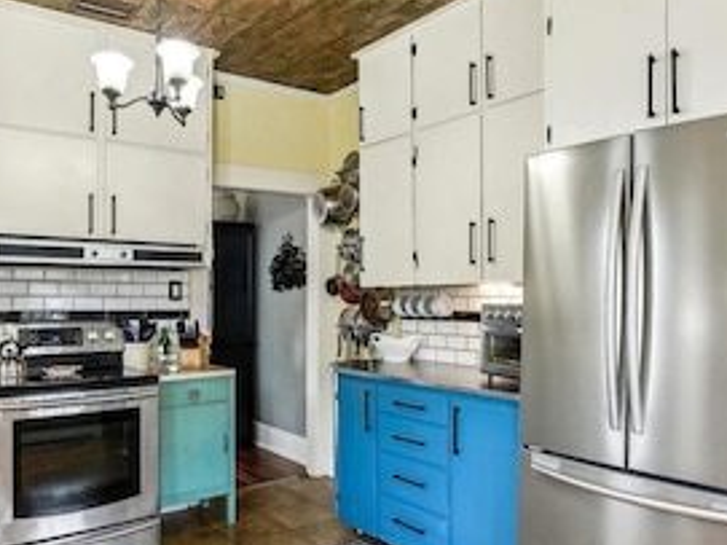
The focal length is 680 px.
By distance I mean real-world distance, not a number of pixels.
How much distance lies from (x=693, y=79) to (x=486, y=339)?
1.41 metres

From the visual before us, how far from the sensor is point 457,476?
118 inches

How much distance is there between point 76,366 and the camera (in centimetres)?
339

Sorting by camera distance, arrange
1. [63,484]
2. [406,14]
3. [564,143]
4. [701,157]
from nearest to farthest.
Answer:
1. [701,157]
2. [564,143]
3. [63,484]
4. [406,14]

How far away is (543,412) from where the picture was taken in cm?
237

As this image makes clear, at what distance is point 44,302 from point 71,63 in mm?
1278

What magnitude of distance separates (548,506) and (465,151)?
1.82 m

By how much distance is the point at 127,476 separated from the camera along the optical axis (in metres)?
3.28

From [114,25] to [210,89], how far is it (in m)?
0.61

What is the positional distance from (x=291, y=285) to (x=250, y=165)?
1.06 meters

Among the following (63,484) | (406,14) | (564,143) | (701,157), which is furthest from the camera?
(406,14)

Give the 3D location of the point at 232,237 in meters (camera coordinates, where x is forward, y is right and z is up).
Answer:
(5.75, -1.11, 0.29)

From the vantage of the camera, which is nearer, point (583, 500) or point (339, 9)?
point (583, 500)

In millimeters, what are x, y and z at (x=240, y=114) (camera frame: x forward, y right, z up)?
(4504, -815, 1044)

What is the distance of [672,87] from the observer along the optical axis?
224 cm

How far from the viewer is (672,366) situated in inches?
79.1

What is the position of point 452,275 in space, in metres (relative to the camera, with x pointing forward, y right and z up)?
(3.53, 0.46, -0.02)

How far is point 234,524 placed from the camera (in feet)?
12.5

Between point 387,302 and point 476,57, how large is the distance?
1654 millimetres

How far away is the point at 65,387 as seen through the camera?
10.0 ft

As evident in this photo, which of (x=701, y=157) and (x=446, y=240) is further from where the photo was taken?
(x=446, y=240)

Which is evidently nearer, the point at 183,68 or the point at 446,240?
the point at 183,68

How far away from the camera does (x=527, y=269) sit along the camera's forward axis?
2465 millimetres
